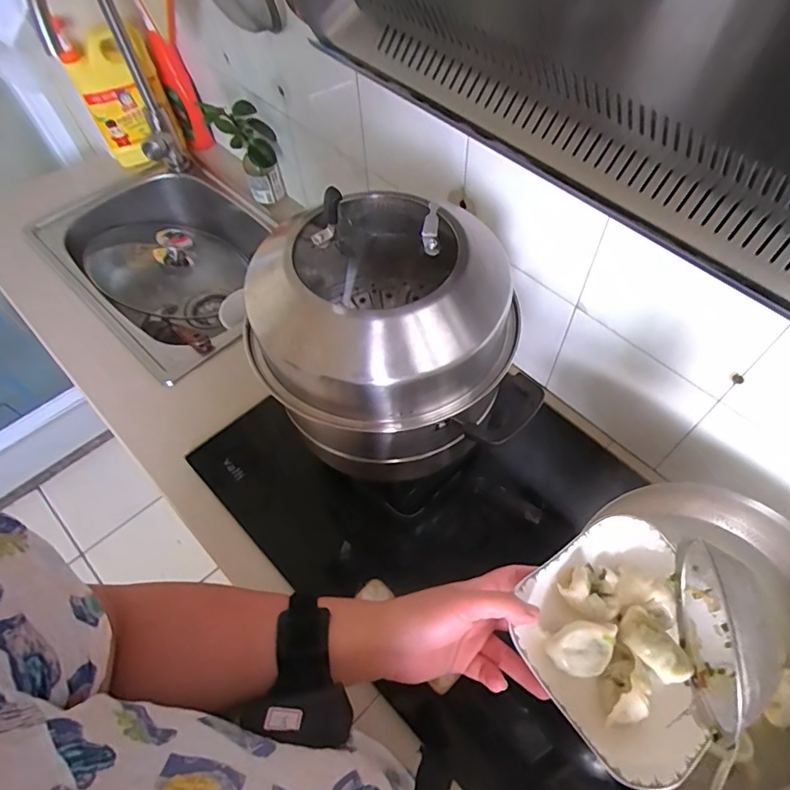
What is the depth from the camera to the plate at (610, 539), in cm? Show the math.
Edge pixels: (605, 518), (652, 789)
Physical span across the line of sight ≈ 21.9 cm
Apparent span = √((652 - 605)² + (789 - 518)²) = 275 px
Focal length ≈ 500 px
Depth = focal length · physical span / apparent span = 500 · 21.9 / 275 = 39.8 cm
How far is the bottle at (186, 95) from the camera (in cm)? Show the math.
Edge pixels: (154, 30), (204, 150)
Physical span across the line of sight ≈ 25.2 cm
Apparent span = √((204 - 154)² + (150 - 30)²) = 130 px
Depth = focal length · physical span / apparent span = 500 · 25.2 / 130 = 96.9 cm
